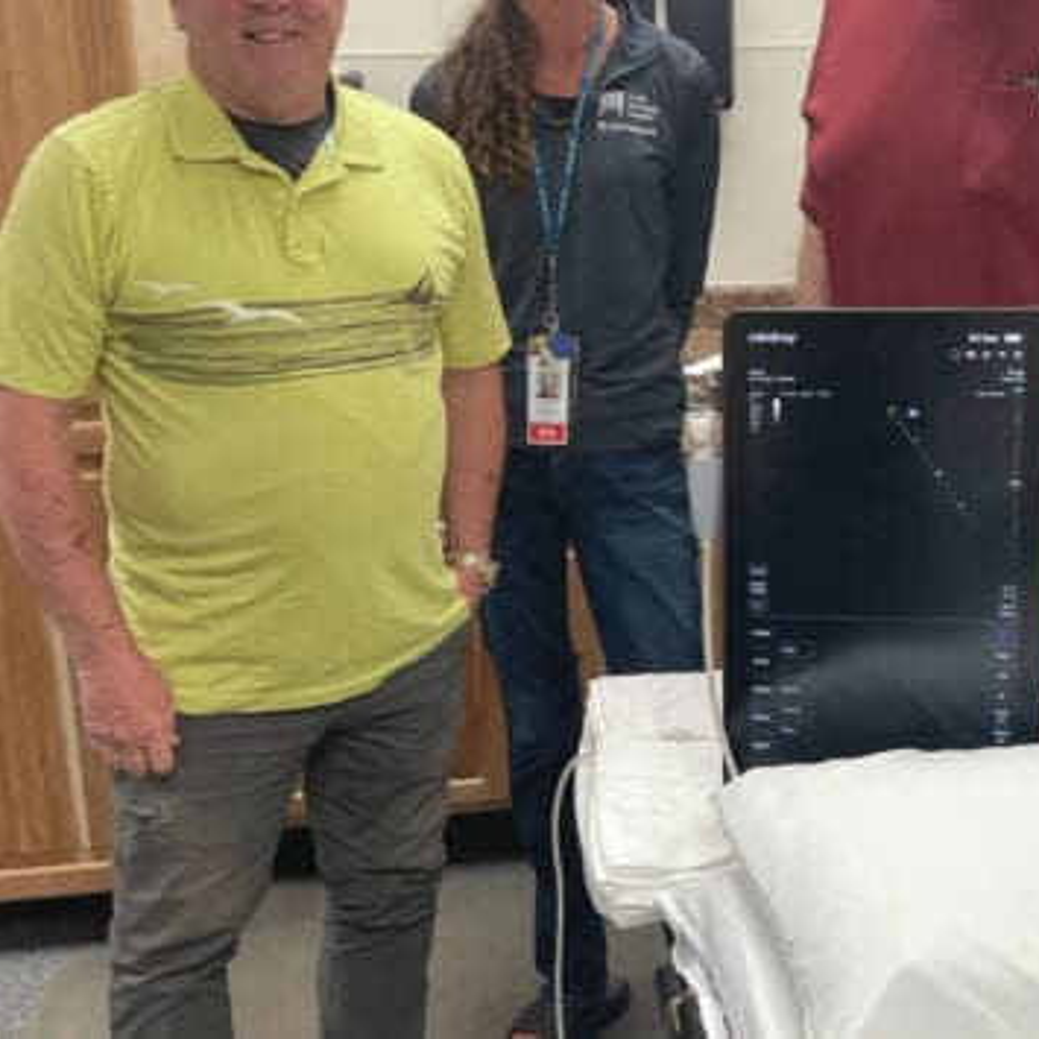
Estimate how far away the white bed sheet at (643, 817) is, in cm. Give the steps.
Endpoints: (635, 674), (657, 922)
Actual size ≈ 20.3 cm
Size in the image = sqrt((657 - 635)^2 + (922 - 674)^2) = 249 px
Focal length ≈ 1440 px
Distance = focal length * actual size / size in the image = 1440 * 20.3 / 249 = 117.4 cm
